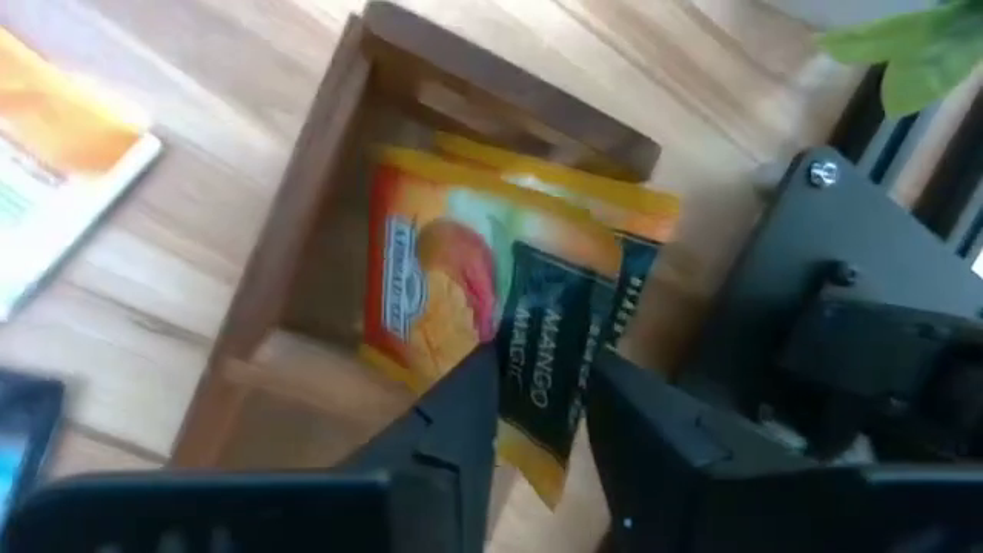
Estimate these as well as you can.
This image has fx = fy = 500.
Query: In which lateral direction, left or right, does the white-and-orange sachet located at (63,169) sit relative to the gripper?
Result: Left.
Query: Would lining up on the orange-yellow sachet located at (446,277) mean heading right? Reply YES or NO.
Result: NO.
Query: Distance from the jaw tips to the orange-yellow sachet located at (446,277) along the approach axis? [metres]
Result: 0.010 m.
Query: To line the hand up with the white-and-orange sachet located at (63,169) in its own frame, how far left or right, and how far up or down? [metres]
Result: 0.130 m to the left / 0.036 m up.
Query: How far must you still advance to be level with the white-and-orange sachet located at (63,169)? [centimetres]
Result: 4.1 cm.
